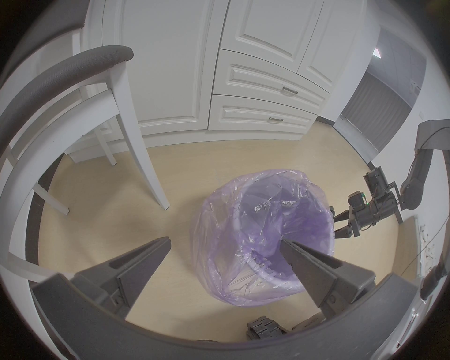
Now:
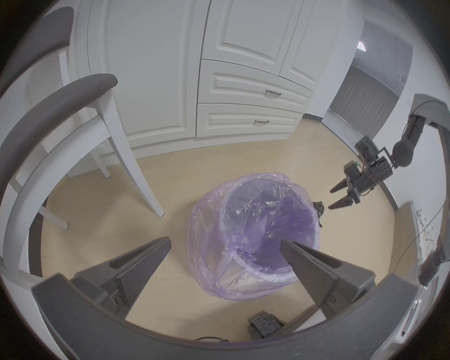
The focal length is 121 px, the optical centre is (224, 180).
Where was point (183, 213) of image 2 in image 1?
[190, 207]
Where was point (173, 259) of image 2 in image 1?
[175, 255]
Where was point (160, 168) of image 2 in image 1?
[168, 159]
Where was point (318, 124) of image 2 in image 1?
[330, 128]
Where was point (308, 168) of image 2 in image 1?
[319, 171]
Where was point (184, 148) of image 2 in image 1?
[194, 140]
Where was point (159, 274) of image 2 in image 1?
[159, 269]
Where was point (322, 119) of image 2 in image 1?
[334, 123]
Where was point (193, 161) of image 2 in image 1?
[203, 154]
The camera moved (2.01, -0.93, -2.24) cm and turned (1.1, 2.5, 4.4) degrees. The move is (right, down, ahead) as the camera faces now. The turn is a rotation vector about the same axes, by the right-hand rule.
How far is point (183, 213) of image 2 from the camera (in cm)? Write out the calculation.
Same point in image 1: (190, 207)
Lens distortion: small
Corrected for the turn = (190, 207) rotated by (-1.1, -2.5, -4.4) degrees = (186, 213)
Shift in x = 186 - 183 = 3 px, too small to triangulate
Estimated depth ≈ 44.2 cm
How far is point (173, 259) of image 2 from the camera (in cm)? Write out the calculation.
Same point in image 1: (175, 255)
Lens distortion: too large to triangulate
Estimated depth ≈ 33.6 cm
